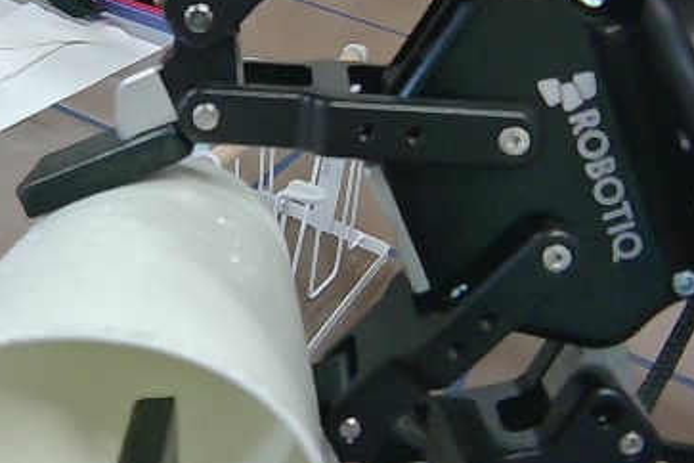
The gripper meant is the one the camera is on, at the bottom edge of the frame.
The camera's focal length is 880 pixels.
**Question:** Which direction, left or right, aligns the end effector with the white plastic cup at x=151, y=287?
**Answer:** left

